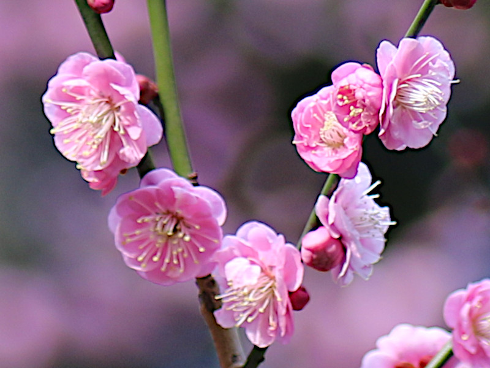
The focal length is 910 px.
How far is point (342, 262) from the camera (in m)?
0.192
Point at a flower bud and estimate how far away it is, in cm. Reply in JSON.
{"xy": [321, 250], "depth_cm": 18.5}
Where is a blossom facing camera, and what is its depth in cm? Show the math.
Position in the image: (100, 117)
Edges: (73, 56), (120, 170)
Span in the image = √((120 − 73)² + (170 − 56)²) = 123 px
Real span ≈ 2.6 cm
Distance from the camera = focal length × real span ÷ span in the image = 910 × 2.6 ÷ 123 = 19.2 cm
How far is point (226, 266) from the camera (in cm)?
19.2
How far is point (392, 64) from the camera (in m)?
0.186
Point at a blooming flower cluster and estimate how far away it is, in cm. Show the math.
Position in the image: (375, 105)
Edges: (297, 151), (452, 61)
Span in the image = √((452 − 297)² + (151 − 61)²) = 179 px
Real span ≈ 3.7 cm
Distance from the camera = focal length × real span ÷ span in the image = 910 × 3.7 ÷ 179 = 18.8 cm
